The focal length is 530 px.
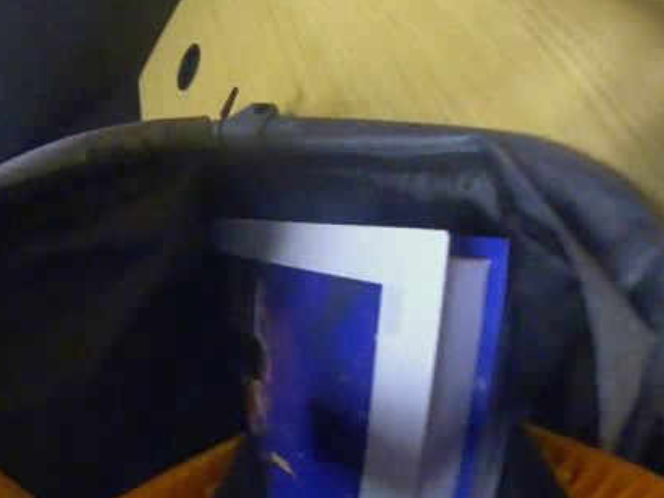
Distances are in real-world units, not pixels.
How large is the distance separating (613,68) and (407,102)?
103 millimetres

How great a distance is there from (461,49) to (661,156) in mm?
105

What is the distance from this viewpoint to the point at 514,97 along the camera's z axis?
0.184m

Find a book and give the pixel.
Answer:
(365, 396)

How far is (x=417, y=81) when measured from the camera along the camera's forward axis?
22.7 centimetres

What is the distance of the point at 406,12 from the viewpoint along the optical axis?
23.2 centimetres

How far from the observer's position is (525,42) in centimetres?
17.8

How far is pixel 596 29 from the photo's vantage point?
0.153 metres

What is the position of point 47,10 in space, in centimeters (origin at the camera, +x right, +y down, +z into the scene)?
(-32.8, -30.0, 46.3)

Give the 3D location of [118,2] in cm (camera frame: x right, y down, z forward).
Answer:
(-25.3, -31.9, 50.0)

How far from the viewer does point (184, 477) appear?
11.8 cm

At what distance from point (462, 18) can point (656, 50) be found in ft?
0.307

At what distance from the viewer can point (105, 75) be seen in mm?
602

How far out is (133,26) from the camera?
54.6cm
